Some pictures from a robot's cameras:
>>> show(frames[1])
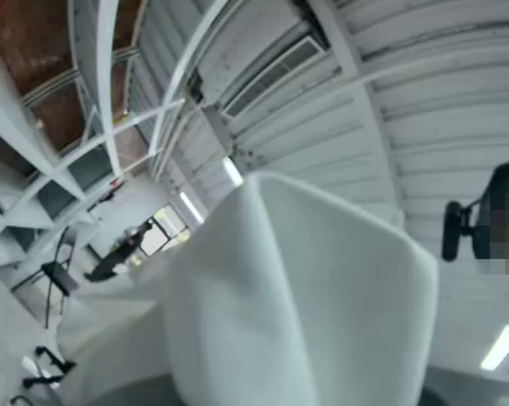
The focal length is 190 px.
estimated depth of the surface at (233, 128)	2.64 m
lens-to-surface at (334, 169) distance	1.84 m
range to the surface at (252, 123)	2.33 m
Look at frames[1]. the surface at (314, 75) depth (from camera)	1.51 m
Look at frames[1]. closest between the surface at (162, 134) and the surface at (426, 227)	The surface at (426, 227)
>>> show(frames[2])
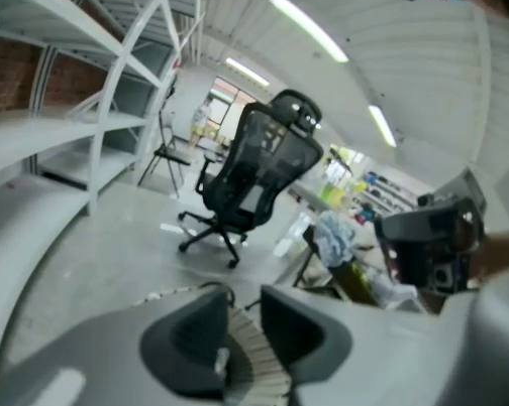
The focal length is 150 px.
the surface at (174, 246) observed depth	0.93 m
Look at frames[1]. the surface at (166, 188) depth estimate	5.68 m
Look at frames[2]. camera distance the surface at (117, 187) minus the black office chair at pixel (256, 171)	0.21 m
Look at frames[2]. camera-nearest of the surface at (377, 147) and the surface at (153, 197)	The surface at (153, 197)
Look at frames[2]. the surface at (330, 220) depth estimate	0.51 m
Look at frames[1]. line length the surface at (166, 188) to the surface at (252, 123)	4.18 m
